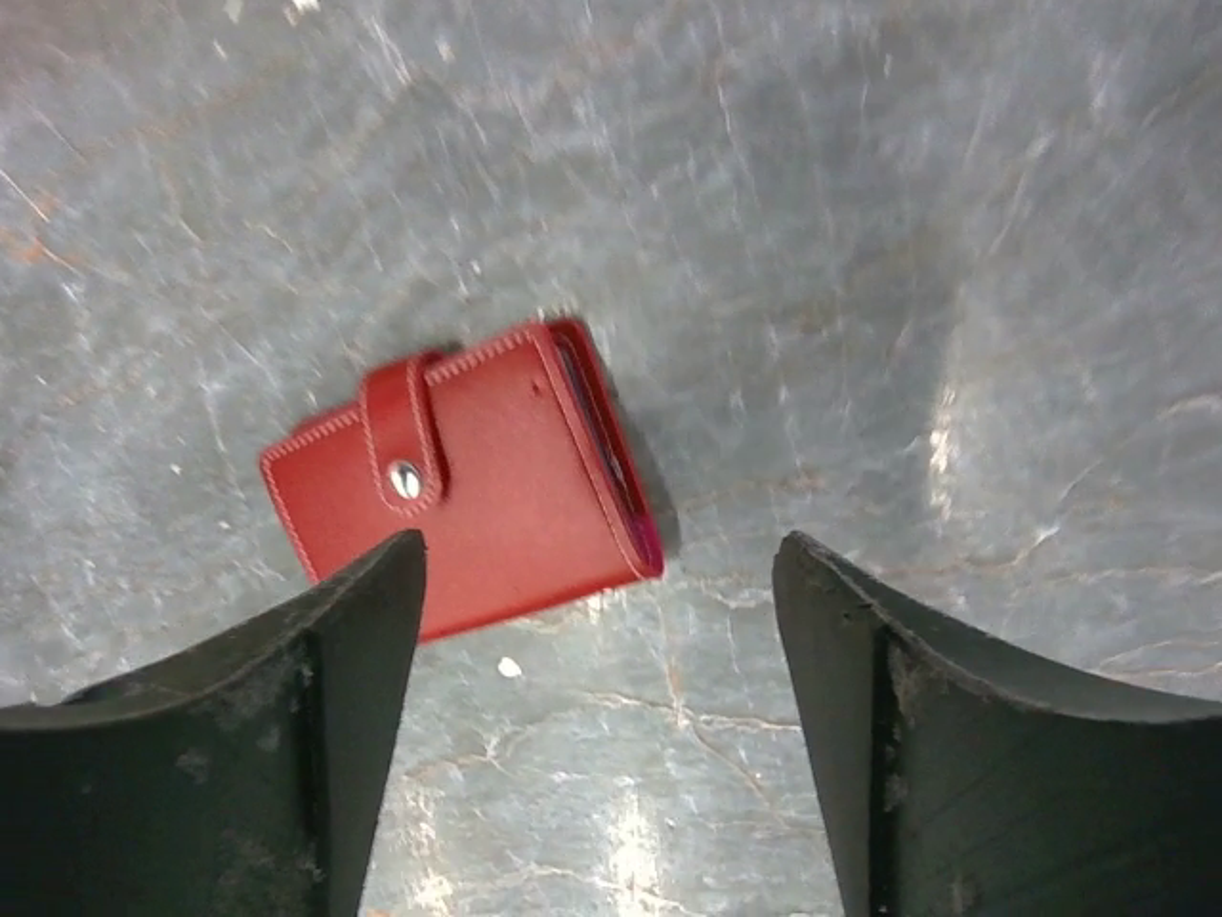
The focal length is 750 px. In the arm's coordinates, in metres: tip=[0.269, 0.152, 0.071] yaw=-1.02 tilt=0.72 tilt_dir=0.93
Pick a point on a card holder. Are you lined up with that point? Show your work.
Card holder: pixel (489, 447)
Spot straight below the gripper: (668, 476)
Error right in the picture ≈ -0.044 m
Error up in the picture ≈ 0.010 m
Picture right, in the arm's axes = (cos(yaw), sin(yaw)) = (cos(-1.02), sin(-1.02)) = (0.523, -0.852)
Picture up, in the arm's axes = (-sin(yaw), cos(yaw)) = (0.852, 0.523)
Move = error right × picture right + error up × picture up = -0.044 × (0.523, -0.852) + 0.010 × (0.852, 0.523) = (-0.014, 0.043) m
Target = tip + move = (0.269, 0.152) + (-0.014, 0.043) = (0.255, 0.195) m
Distance to move = √((-0.014)² + 0.043²) = 0.045 m
Lined up (within 0.02 m)? 0.045 ≥ 0.02, so no
